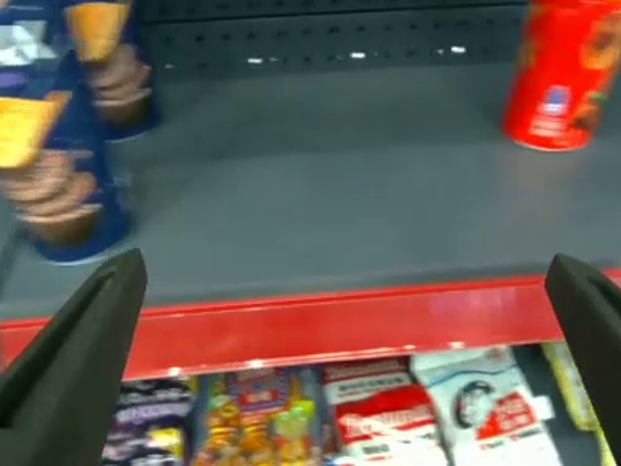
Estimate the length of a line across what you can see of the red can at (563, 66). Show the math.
Physical span ≈ 6.6 cm
Opposite edges: (518, 55), (612, 79)
Span in pixels = √((612 - 518)² + (79 - 55)²) = 97 px
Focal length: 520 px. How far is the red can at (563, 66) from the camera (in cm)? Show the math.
Depth = focal length · physical span / span in pixels = 520 · 6.6 / 97 = 35.4 cm
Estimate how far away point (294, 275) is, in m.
0.298
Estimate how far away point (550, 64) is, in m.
0.361
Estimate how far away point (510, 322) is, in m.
0.305
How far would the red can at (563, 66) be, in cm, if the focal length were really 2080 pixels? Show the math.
Depth = focal length · physical span / span in pixels = 2080 · 6.6 / 97 = 141.5 cm
